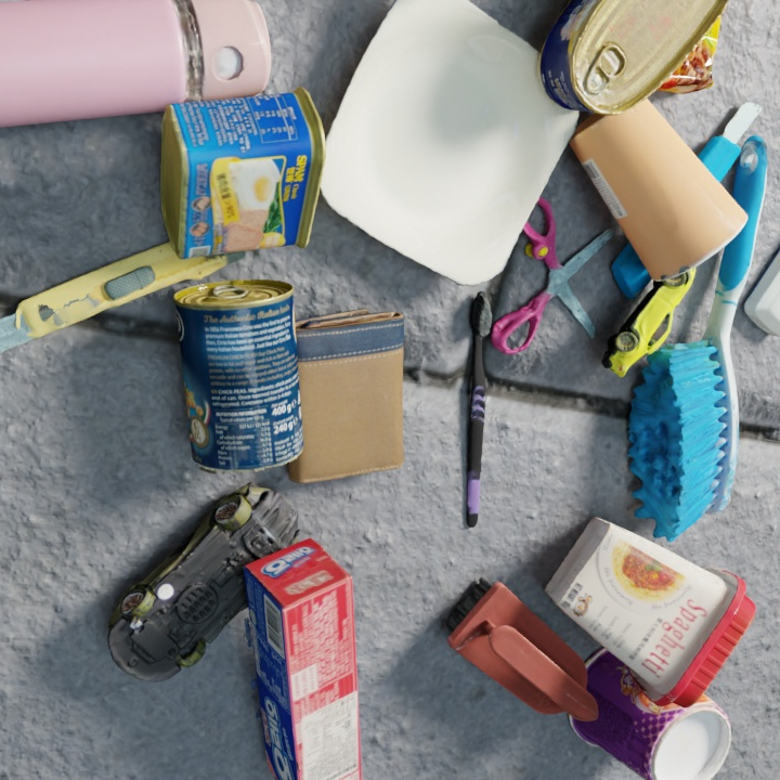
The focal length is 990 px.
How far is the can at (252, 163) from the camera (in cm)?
59.5
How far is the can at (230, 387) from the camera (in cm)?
63.8
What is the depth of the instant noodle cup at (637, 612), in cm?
78.7
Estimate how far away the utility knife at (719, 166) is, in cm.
76.9
